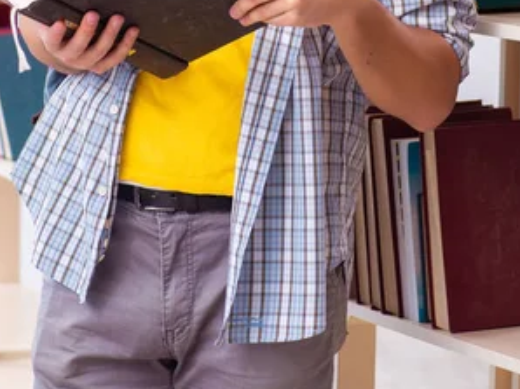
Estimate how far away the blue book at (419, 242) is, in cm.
328.0
